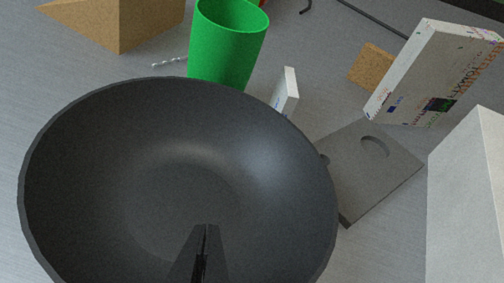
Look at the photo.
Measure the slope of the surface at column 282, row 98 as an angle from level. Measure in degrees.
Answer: 89
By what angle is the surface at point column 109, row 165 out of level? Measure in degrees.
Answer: 35
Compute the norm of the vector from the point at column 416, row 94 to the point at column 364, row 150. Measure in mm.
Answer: 88
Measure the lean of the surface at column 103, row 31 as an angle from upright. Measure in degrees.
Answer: 0
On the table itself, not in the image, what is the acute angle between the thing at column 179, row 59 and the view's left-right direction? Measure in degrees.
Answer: 44
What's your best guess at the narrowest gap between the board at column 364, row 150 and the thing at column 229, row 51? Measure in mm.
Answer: 65
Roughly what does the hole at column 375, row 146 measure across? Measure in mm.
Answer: 30
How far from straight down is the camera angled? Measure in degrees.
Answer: 47
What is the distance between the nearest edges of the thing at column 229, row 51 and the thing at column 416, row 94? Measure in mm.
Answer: 144
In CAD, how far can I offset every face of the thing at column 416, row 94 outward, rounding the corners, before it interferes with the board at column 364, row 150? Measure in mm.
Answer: 8
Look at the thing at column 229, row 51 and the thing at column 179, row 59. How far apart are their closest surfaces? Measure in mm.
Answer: 43
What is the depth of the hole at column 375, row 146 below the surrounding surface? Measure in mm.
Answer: 6
